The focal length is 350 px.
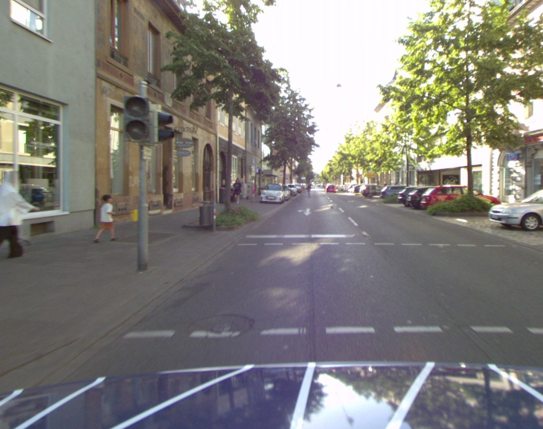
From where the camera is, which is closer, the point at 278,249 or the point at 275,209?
the point at 278,249

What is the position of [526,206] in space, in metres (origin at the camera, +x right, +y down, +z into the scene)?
(8.82, -0.27, 11.14)

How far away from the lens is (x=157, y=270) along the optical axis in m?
7.11

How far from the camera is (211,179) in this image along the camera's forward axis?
23.0m

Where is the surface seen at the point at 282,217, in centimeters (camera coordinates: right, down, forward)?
(64, 13, 1713)

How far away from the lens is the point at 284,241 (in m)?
10.2

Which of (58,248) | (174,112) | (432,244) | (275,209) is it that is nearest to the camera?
(58,248)

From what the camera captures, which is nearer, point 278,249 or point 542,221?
point 278,249

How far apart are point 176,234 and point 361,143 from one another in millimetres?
45140

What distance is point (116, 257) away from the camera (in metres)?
7.86

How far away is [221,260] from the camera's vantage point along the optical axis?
822 cm

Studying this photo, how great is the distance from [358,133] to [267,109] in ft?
165

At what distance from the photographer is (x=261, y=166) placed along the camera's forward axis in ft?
140

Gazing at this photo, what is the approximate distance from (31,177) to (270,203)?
19.6 metres

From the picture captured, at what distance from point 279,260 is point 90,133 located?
6.63 metres

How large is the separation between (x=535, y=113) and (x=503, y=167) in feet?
16.1

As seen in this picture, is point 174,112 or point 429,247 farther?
point 174,112

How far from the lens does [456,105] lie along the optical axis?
665 inches

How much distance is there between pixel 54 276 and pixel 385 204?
82.0 feet

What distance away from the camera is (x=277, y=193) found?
1059 inches

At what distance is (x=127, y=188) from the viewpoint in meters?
12.7

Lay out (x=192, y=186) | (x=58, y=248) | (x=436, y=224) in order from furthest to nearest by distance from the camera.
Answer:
(x=192, y=186), (x=436, y=224), (x=58, y=248)

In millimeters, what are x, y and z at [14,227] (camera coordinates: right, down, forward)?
(-4331, 193, 6622)
